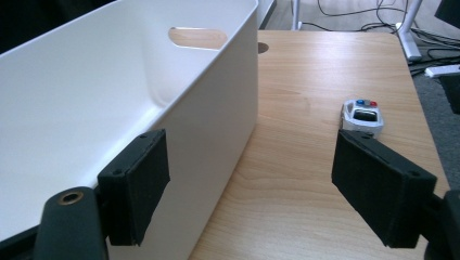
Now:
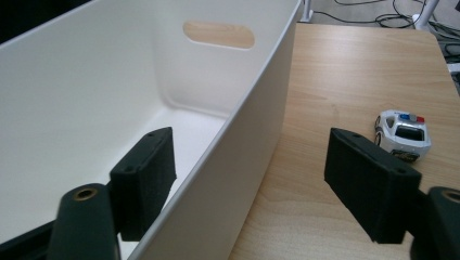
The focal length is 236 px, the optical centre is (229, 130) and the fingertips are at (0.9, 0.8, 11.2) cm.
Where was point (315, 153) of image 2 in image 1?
[287, 138]
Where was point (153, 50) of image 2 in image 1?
[142, 54]
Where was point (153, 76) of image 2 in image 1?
[143, 78]
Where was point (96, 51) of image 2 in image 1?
[91, 54]
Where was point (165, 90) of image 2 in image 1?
[154, 91]
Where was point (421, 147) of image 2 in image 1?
[374, 127]
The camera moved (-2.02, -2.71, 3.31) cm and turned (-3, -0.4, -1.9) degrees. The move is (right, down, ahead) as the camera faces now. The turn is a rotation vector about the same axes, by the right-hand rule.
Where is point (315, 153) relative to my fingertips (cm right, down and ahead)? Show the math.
Same point in image 1: (287, 138)
Lens distortion: small
Without the rotation = (287, 138) rotated by (3, 0.4, 1.9) degrees = (289, 128)
Shift in x = 289 - 315 = -26 px
Pixels from centre = 289 - 229 = 60 px
Depth = (focal length * move right - pixels from centre * move ahead) / shift = (236 * (-2.02) - 60 * 3.31) / (-26) = (-476.72 - 198.6) / (-26) = -675.32 / (-26) = 26.0 cm
Right of the camera = (x - centre x) * depth / focal length = (315 - 229) * 26.0 / 236 = 9.5 cm
Down from the camera = (y - centre y) * depth / focal length = (153 - 130) * 26.0 / 236 = 2.5 cm
Offset = (right, down, depth) - fingertips = (9.5, 2.5, 26.0) - (0.9, 0.8, 11.2) = (8.6, 1.7, 14.8) cm
Between the fingers? no
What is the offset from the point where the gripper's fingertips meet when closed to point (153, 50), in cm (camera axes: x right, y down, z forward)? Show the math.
Same point in image 1: (142, 54)
Lens distortion: small, but the point shifts too little to triangulate reliably
Depth ≈ 28.1 cm
Right of the camera = (x - centre x) * depth / focal length = (153 - 229) * 28.1 / 236 = -9.0 cm
Down from the camera = (y - centre y) * depth / focal length = (50 - 130) * 28.1 / 236 = -9.5 cm
Offset = (right, down, depth) - fingertips = (-9.0, -9.5, 28.1) - (0.9, 0.8, 11.2) = (-9.9, -10.3, 16.9) cm
Between the fingers? no
